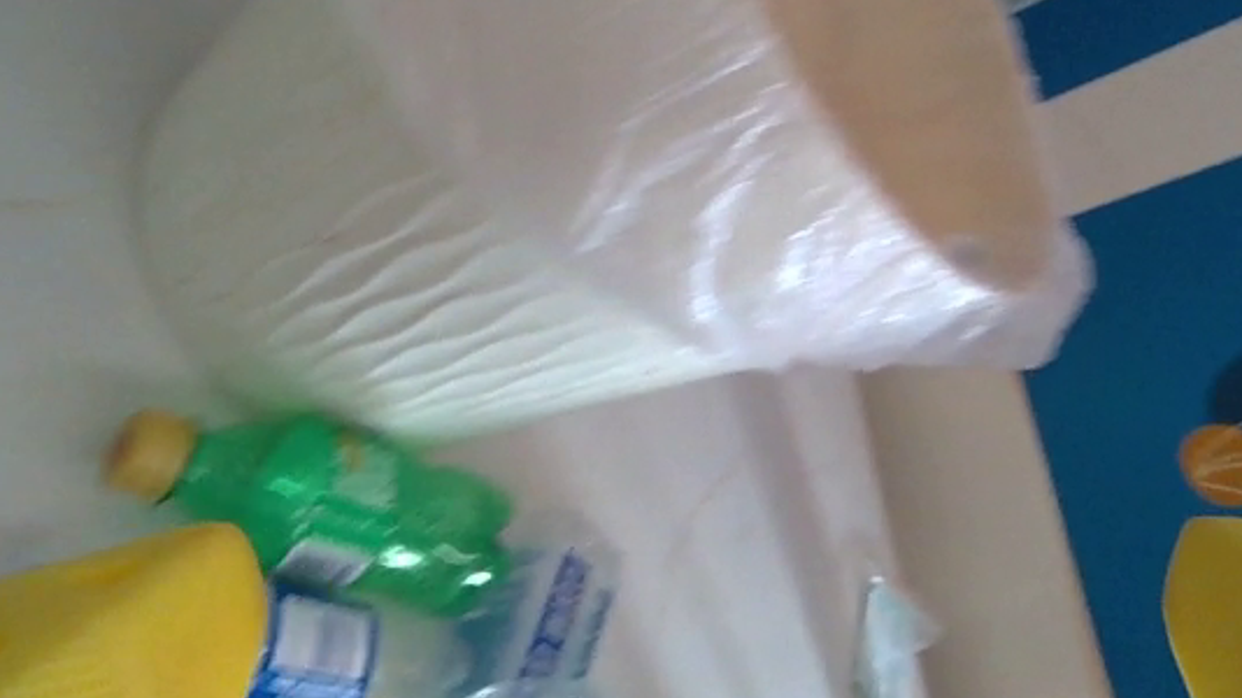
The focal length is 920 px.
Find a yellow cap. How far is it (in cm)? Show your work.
Position in the image: (150, 452)
Edges: (134, 491), (166, 413)
Span in pixels = sqrt((166 - 134)^2 + (491 - 413)^2) = 84 px
Real span ≈ 2.7 cm
Depth = focal length * real span / span in pixels = 920 * 2.7 / 84 = 29.6 cm
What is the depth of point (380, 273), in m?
0.29
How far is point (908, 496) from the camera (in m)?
0.83
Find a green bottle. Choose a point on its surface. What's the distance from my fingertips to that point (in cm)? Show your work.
Where the fingertips would meet: pixel (712, 569), depth ≈ 9.4 cm
Green bottle: pixel (340, 510), depth ≈ 33.8 cm
Forward = object depth - fingertip depth = 33.8 - 9.4 = 24.4 cm
Right of the fingertips ≈ -13.4 cm
Down from the fingertips ≈ 7.0 cm
Distance = sqrt(forward^2 + right^2 + down^2) = sqrt(24.4^2 + (-13.4)^2 + 7.0^2) = 28.7 cm
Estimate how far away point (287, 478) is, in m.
0.33
